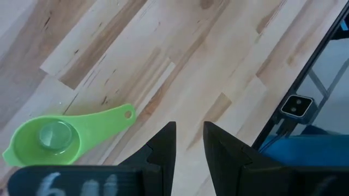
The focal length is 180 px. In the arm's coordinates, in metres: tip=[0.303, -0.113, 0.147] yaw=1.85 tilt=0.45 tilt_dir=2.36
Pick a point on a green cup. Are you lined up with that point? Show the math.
Green cup: at (52, 142)
Spot straight below the gripper: (140, 99)
Gap right in the picture ≈ -0.113 m
Gap up in the picture ≈ -0.049 m
Picture right, in the arm's axes = (cos(yaw), sin(yaw)) = (cos(1.85), sin(1.85)) = (-0.276, 0.961)
Picture up, in the arm's axes = (-sin(yaw), cos(yaw)) = (-0.961, -0.276)
Move = gap right × picture right + gap up × picture up = -0.113 × (-0.276, 0.961) + (-0.049) × (-0.961, -0.276) = (0.078, -0.095) m
Goal = tip + move = (0.303, -0.113) + (0.078, -0.095) = (0.381, -0.208) m
Distance to move = √(0.078² + (-0.095)²) = 0.123 m
Lined up (within 0.02 m)? 0.123 ≥ 0.02, so no
